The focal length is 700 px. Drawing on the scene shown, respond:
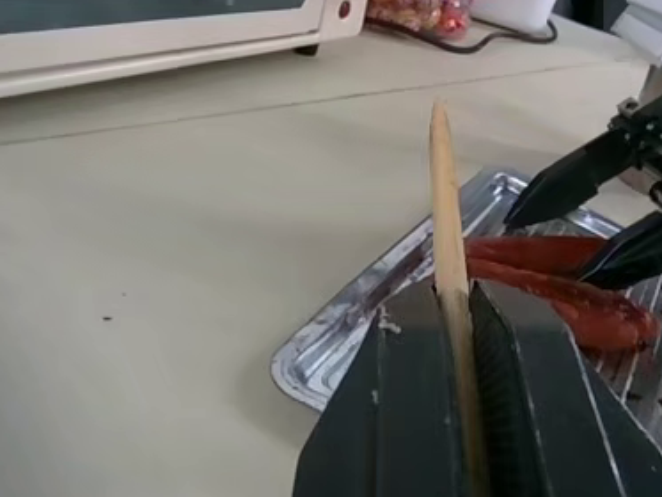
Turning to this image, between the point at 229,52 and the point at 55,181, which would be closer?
the point at 55,181

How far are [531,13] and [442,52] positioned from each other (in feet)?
0.586

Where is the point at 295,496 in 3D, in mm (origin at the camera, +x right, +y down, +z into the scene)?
(-3, 23, 65)

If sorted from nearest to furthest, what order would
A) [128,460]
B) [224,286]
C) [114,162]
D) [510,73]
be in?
[128,460]
[224,286]
[114,162]
[510,73]

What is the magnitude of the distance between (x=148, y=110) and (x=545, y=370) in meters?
0.354

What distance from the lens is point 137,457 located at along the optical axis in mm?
197

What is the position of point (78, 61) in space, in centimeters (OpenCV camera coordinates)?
(-11.9, -8.9, 34.4)

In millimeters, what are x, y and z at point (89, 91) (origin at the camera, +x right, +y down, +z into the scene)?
(-131, -85, 396)

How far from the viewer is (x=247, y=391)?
0.730ft

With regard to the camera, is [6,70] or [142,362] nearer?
[142,362]

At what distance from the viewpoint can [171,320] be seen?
24.7 cm

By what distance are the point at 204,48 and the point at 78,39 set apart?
81 mm

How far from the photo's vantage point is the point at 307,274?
0.923 ft

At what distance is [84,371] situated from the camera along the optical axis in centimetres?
22.1

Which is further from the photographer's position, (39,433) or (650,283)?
(650,283)

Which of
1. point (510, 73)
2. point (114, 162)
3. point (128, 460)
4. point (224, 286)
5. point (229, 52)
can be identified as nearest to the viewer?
point (128, 460)

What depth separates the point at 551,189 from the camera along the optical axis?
325 mm

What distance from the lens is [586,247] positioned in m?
0.299

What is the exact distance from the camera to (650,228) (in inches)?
11.25

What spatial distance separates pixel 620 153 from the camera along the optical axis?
0.316m

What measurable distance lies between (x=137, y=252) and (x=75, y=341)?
5.4 cm

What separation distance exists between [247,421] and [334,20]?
362mm

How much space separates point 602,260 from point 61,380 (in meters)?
0.212
